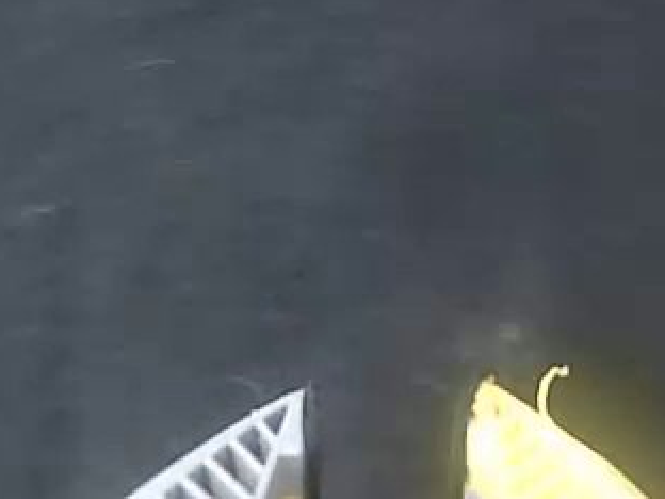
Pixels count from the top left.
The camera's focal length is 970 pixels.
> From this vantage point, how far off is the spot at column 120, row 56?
I'd estimate 17.8 cm.
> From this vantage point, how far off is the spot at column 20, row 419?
I'd estimate 16.0 cm.
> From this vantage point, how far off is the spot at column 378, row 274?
I'd estimate 15.9 cm.
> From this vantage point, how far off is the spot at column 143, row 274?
I'd estimate 16.5 cm.
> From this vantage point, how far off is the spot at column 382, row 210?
I'd estimate 16.2 cm.
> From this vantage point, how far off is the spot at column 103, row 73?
I'd estimate 17.7 cm.
